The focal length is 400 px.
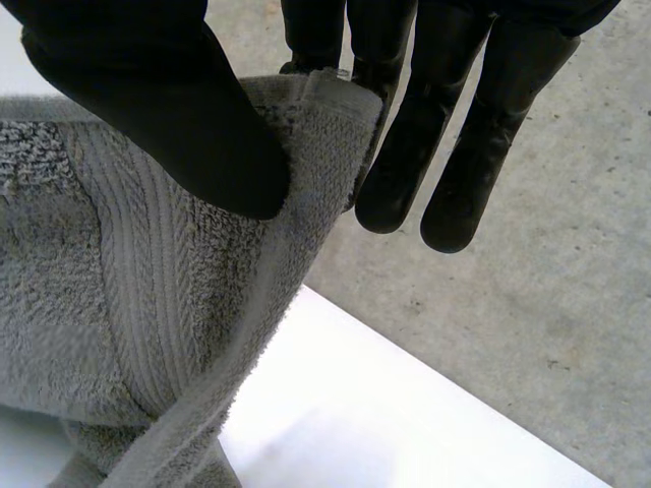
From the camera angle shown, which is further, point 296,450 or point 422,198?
point 422,198

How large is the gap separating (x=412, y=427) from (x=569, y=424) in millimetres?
262

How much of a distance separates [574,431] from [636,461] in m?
0.07

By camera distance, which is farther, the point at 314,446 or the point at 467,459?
the point at 467,459

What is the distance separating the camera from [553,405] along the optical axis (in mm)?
563

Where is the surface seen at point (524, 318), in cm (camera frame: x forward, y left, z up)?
(57.1, -29.0, -11.2)

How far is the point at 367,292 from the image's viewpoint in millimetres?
672

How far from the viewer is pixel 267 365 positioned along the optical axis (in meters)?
0.45

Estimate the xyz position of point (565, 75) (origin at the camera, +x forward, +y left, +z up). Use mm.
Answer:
(525, -321, 218)

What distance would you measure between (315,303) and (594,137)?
1.513 feet

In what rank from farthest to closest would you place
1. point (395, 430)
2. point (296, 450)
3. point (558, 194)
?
point (558, 194) > point (395, 430) > point (296, 450)

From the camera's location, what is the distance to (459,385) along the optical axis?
61.6 cm

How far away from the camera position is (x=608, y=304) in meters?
0.53

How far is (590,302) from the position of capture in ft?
1.75

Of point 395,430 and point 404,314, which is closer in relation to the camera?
point 395,430

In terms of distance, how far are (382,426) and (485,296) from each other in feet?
0.86

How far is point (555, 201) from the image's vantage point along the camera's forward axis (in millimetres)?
542

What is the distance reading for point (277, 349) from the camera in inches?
19.34

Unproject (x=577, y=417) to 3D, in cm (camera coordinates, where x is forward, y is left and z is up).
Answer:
(55.1, -35.5, -24.6)

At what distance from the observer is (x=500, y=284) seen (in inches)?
22.87

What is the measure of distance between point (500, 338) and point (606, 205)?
22.8 centimetres

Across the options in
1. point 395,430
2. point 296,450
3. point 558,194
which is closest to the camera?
point 296,450

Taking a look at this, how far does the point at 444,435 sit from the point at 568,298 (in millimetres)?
255
